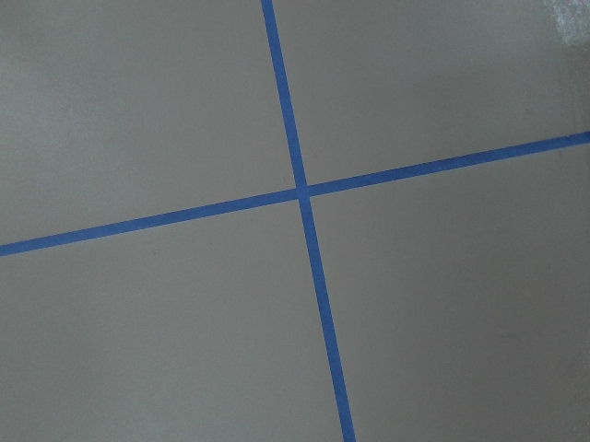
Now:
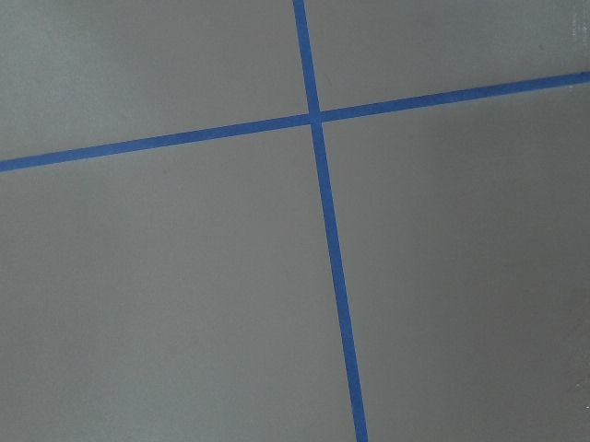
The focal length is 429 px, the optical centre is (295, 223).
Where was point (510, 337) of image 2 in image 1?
[511, 409]
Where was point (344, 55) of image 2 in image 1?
[329, 128]
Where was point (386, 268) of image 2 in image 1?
[382, 342]
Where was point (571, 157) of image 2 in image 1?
[564, 222]
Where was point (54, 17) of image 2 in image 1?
[39, 101]
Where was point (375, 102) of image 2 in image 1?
[362, 174]
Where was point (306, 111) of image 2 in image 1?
[293, 186]
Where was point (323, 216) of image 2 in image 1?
[315, 292]
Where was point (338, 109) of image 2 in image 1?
[326, 182]
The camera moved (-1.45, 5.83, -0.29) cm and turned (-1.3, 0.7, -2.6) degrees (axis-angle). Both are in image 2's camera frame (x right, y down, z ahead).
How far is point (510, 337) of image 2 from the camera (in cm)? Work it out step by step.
Match in image 1: (511, 409)
Lens distortion: small
With the camera's turn undone = (511, 409) rotated by (1.3, -0.7, 2.6) degrees = (494, 406)
Disparity in y = 406 - 337 = 69 px
Pixels from centre = 406 - 223 = 183 px
Depth = (focal length · move down - pixels from centre · move ahead) / disparity = (429 · 5.83 - 183 · (-0.29)) / 69 = (2501.07 - (-53.07)) / 69 = 2554.14 / 69 = 37.0 cm
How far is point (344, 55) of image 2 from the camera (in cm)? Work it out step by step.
Match in image 1: (329, 128)
Lens distortion: small
With the camera's turn undone = (329, 128) rotated by (1.3, -0.7, 2.6) degrees = (328, 119)
Disparity in y = 119 - 55 = 64 px
Pixels from centre = 119 - 223 = -104 px
Depth = (focal length · move down - pixels from centre · move ahead) / disparity = (429 · 5.83 - (-104) · (-0.29)) / 64 = (2501.07 - 30.16) / 64 = 2470.91 / 64 = 38.6 cm
